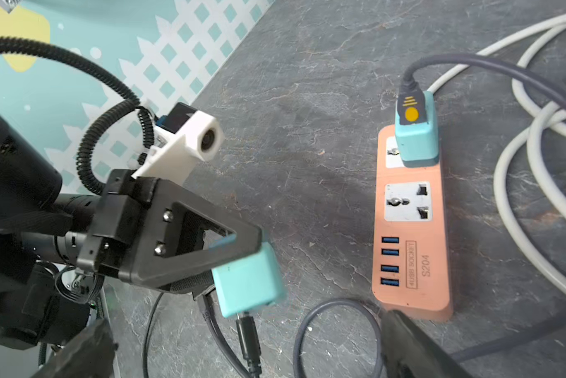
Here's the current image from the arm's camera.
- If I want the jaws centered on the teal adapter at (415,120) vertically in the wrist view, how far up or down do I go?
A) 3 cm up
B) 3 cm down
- A
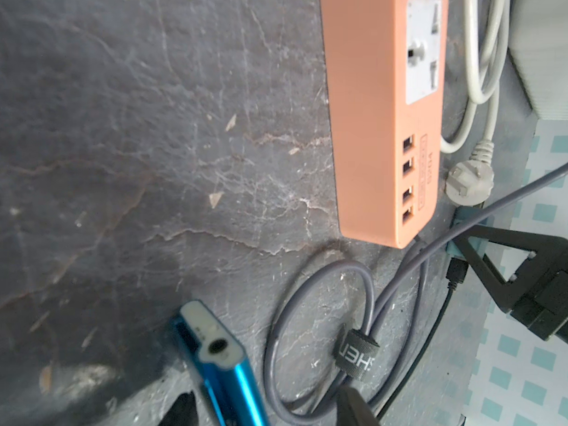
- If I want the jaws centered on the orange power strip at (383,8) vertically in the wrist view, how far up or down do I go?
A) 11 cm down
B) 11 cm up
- B
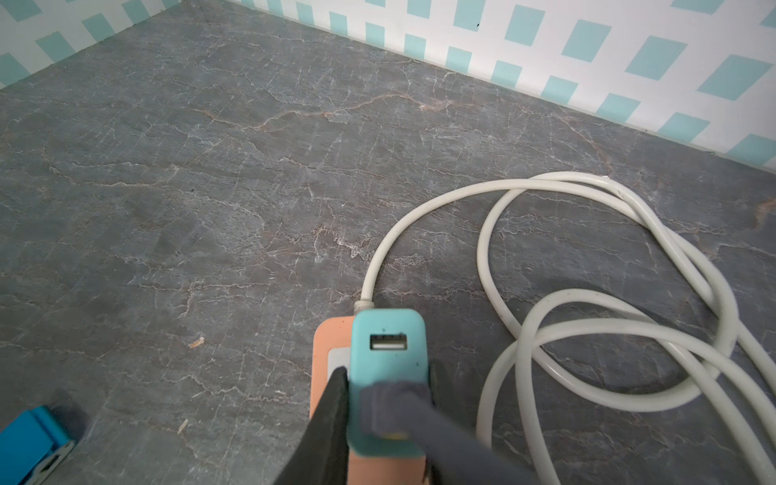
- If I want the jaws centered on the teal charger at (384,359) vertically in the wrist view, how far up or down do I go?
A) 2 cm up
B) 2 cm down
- A
